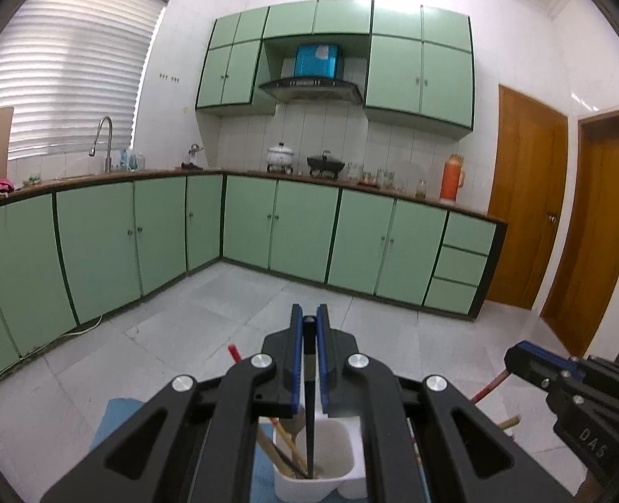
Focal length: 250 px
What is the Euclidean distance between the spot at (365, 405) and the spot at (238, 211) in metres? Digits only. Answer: 2.01
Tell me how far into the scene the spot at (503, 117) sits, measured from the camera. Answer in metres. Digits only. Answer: 1.51
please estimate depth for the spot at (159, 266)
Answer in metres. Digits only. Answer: 1.42
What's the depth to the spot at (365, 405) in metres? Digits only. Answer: 0.06
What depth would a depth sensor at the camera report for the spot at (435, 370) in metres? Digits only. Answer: 1.11
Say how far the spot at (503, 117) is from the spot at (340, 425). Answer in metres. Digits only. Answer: 2.53
